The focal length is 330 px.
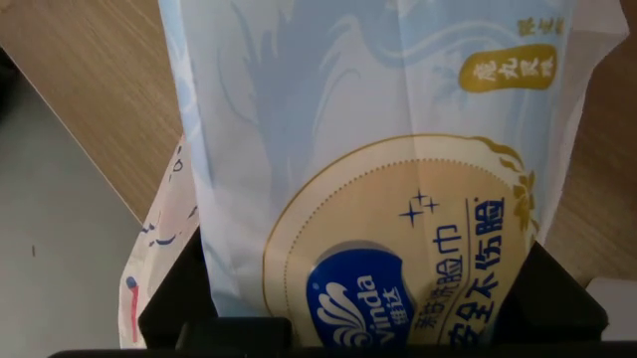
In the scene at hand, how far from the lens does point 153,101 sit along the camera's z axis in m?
0.311

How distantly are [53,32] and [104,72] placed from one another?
94mm

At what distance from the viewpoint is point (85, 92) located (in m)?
0.325

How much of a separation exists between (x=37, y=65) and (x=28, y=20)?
0.221ft

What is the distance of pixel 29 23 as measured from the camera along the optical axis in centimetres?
36.4

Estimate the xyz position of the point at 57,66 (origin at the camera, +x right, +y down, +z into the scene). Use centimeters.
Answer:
(-27.6, -11.9, 34.0)

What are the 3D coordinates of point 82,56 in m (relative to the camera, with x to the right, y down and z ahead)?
(-0.249, -0.129, 0.339)

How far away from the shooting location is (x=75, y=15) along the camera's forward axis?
1.173 ft

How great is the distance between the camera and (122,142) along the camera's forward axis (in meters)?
0.303

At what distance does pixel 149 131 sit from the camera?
0.991 feet

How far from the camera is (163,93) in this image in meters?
0.312

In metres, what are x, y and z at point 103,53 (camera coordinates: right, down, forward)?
(-0.225, -0.131, 0.337)

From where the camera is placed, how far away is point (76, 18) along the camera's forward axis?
1.169ft

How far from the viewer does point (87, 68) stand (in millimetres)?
334
